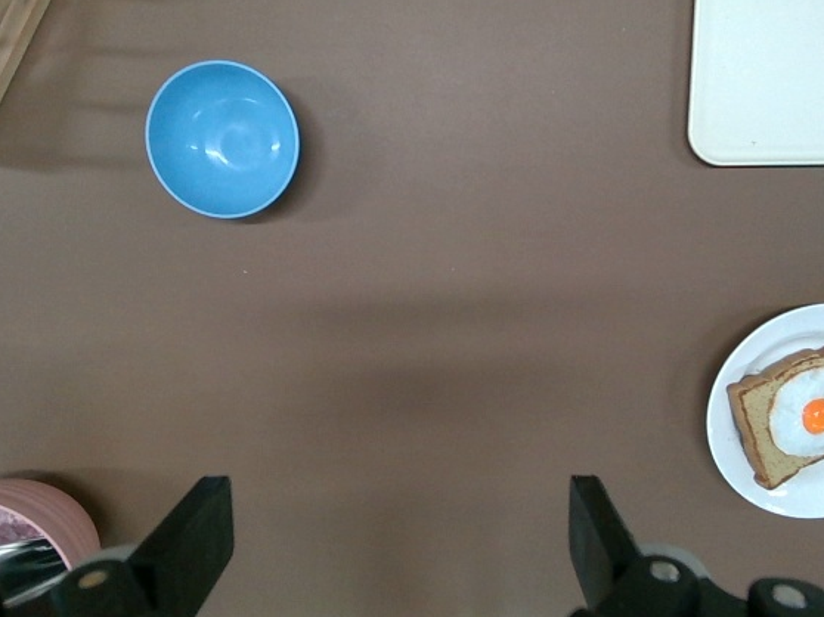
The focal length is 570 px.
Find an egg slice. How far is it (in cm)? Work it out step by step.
Location: (812, 416)
Edge pixels: (813, 369), (813, 455)
Span in pixels = 455 - 369 = 86 px
Actual span ~ 8.6 cm
Depth = focal length * actual span / span in pixels = 570 * 8.6 / 86 = 57.0 cm
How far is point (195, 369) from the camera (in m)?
0.588
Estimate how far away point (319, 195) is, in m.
0.558
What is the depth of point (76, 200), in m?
0.562
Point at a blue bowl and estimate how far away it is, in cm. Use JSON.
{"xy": [222, 133], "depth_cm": 53.8}
